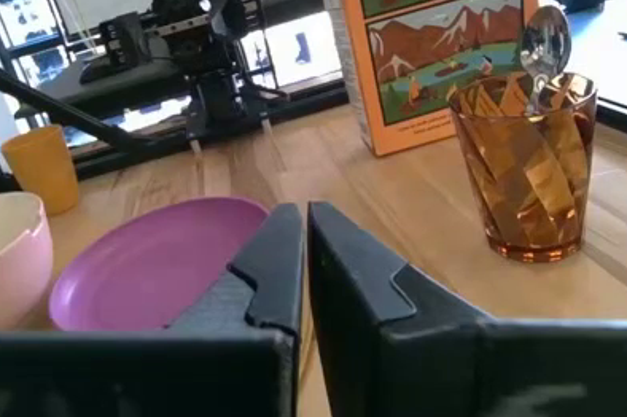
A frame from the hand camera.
Which way, right or left, should you tell someone standing in front of the camera and facing it to turn so the amber cup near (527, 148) is straight ahead? Answer: Left
After a vertical flip of this frame, where would the amber cup appear: right or left? Answer: Right
